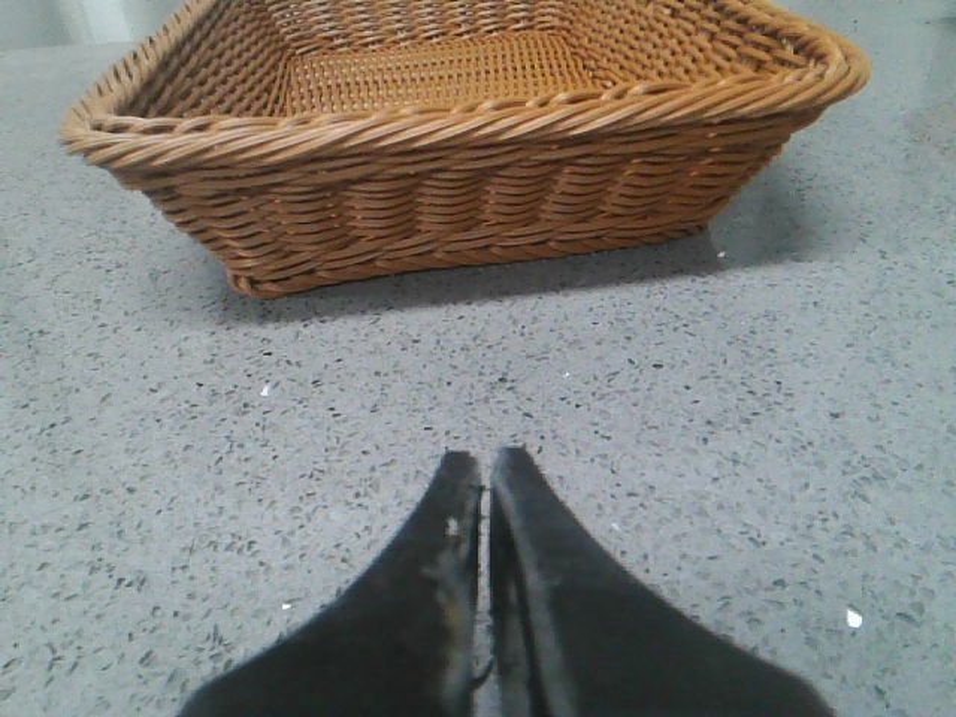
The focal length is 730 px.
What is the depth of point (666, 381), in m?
0.210
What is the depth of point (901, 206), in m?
0.288
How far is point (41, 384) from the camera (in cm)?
22.3
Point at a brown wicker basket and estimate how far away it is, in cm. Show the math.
Position in the image: (447, 179)
Edges: (66, 149), (780, 149)
Span in the image = 780 - 66 = 714 px
Physical span ≈ 21.3 cm
Depth = focal length × physical span / span in the image = 730 × 21.3 / 714 = 21.8 cm
